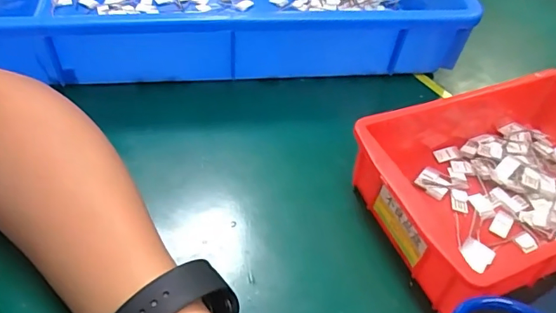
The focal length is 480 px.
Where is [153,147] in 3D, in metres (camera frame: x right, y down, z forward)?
(-0.100, -0.008, 0.385)

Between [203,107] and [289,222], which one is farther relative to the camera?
[203,107]

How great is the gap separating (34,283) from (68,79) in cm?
18.6

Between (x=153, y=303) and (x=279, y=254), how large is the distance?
115mm

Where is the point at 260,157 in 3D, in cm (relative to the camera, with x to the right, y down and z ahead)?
(-1.4, 0.0, 38.3)

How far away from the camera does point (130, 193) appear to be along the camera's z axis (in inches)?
11.26

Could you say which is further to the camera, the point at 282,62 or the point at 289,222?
the point at 282,62

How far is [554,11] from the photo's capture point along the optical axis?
59.9 centimetres

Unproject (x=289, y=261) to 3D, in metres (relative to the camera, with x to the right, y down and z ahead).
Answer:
(0.008, 0.071, 0.331)

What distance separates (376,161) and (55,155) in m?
0.200

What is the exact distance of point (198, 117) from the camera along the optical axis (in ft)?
1.338

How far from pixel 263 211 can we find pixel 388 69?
0.191 meters

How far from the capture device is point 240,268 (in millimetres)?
321

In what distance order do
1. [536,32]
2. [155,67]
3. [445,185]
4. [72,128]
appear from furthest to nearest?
[536,32], [155,67], [445,185], [72,128]

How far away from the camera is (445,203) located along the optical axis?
1.181 feet

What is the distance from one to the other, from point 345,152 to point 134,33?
0.193 metres

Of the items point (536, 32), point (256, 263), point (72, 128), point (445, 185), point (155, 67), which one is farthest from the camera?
point (536, 32)

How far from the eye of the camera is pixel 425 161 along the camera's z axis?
389mm

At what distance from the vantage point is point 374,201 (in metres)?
0.345

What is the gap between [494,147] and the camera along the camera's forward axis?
391 millimetres

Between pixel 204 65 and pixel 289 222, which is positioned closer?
pixel 289 222

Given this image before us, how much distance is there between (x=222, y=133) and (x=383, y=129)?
0.438ft

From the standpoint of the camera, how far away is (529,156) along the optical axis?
38.4 centimetres
